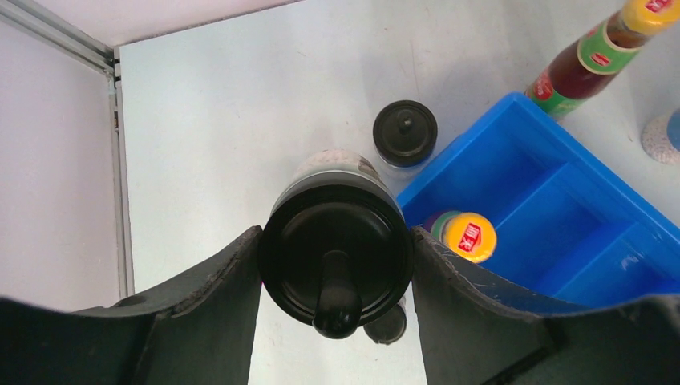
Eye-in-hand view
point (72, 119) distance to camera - 490 millimeters
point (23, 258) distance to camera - 399 millimeters
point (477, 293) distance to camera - 76 millimeters
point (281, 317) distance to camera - 440 millimeters
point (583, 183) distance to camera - 351 millimeters
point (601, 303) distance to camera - 376 millimeters
